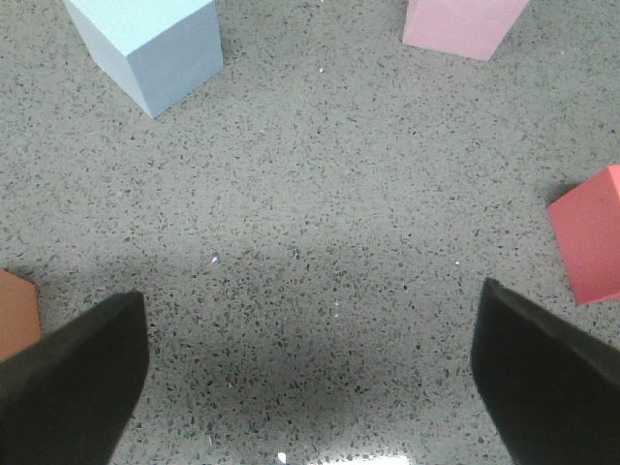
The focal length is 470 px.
the orange block at (15,315) / the point at (39,212) distance = 69 millimeters.
the point at (227,23) / the point at (269,269) distance = 178 millimeters.
the point at (390,213) / the point at (386,329) distance = 70 millimeters.
the point at (579,133) / the point at (160,350) distance = 299 millimeters.
